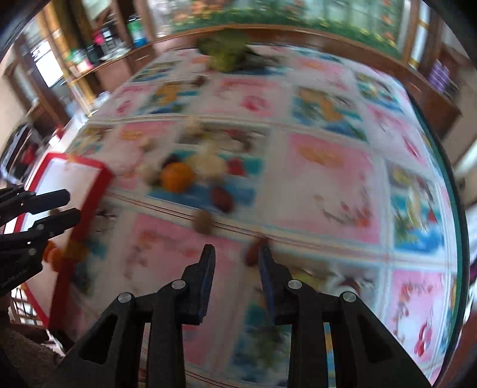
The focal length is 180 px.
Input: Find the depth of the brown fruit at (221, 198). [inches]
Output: Approximately 6.8 in.
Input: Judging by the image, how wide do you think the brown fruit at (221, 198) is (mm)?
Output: Approximately 18 mm.
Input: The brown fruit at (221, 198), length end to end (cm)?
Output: Approximately 2.8 cm.
